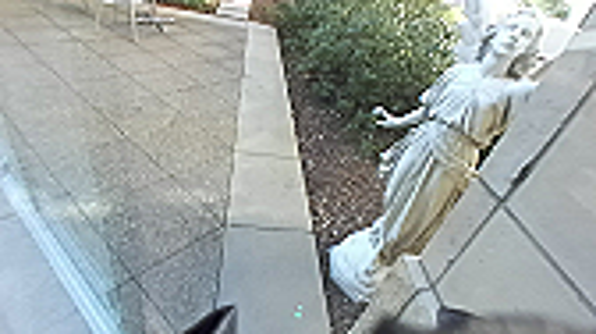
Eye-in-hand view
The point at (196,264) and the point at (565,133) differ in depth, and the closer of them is the point at (565,133).
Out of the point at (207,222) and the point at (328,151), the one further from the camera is the point at (328,151).
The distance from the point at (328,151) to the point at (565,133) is 172 centimeters.
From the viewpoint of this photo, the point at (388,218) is 122 centimeters away.
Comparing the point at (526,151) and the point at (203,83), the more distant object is the point at (203,83).
